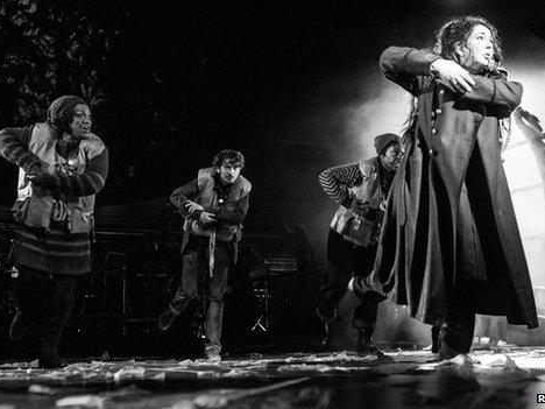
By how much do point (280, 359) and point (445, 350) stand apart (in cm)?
137

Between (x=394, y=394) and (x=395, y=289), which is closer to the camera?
(x=394, y=394)

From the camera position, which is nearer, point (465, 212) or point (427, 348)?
point (465, 212)

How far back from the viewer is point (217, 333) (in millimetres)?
4943

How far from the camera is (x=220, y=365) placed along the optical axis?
3.89 meters

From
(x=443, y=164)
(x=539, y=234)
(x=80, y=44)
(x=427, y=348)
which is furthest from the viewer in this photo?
(x=539, y=234)

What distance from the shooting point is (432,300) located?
3115 mm

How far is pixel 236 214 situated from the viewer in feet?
17.0

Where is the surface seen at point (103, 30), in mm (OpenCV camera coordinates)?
(-1442, -1476, 5306)

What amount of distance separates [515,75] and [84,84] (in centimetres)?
547

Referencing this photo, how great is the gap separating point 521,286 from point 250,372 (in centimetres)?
139

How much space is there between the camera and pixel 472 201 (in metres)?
3.28

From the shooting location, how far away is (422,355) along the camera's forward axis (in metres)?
4.81

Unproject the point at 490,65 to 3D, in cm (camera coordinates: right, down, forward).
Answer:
(117, -74, 339)

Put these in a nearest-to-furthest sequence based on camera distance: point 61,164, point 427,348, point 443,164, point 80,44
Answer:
point 443,164
point 61,164
point 80,44
point 427,348

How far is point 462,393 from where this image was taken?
195cm

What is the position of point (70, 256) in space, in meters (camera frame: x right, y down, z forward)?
(-1.23, 0.32, 3.79)

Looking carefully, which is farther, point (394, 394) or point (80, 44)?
point (80, 44)

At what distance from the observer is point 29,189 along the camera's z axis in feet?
12.3

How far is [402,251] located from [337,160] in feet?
23.7

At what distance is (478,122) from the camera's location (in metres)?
3.23

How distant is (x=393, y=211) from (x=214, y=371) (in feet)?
4.26

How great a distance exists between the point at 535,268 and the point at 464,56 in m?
5.16
